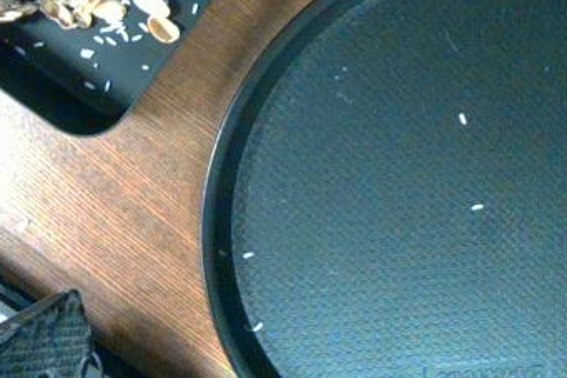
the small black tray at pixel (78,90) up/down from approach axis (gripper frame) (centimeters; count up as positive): -4.9
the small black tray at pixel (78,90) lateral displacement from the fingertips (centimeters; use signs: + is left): +16.4
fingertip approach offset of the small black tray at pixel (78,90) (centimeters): 22.3
